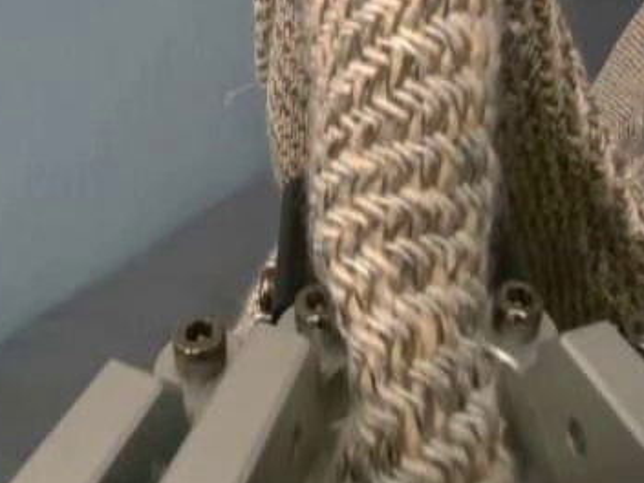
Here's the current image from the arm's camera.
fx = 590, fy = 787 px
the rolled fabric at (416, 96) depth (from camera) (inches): 4
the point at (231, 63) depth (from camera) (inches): 24
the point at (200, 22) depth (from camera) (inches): 22
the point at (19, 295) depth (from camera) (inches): 23
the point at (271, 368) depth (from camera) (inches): 3
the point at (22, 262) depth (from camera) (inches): 23
